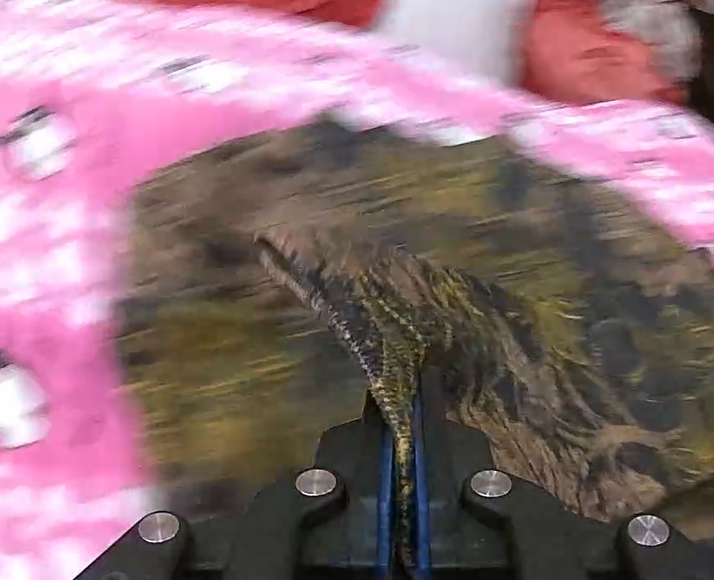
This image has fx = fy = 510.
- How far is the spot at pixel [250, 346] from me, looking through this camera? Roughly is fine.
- That's 212 mm.
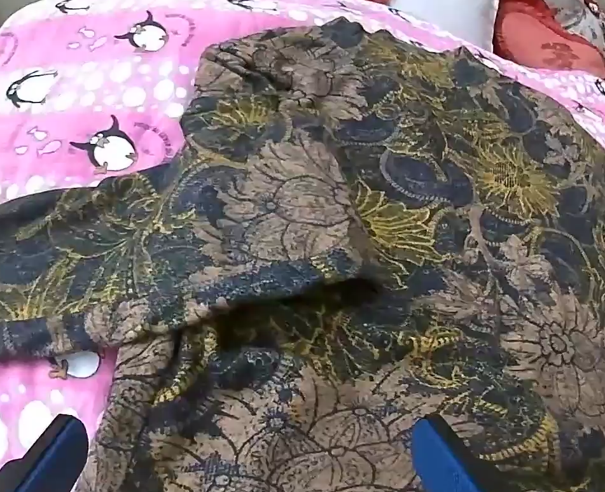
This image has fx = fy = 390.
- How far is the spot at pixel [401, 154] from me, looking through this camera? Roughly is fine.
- That's 265 mm.
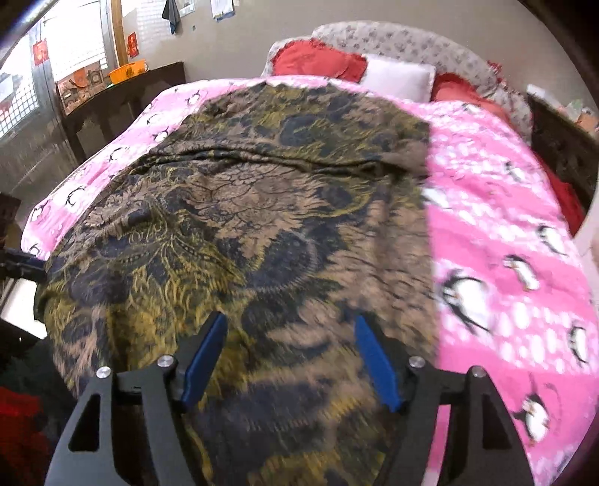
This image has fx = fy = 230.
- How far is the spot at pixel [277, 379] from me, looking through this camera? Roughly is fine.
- That's 105 mm.
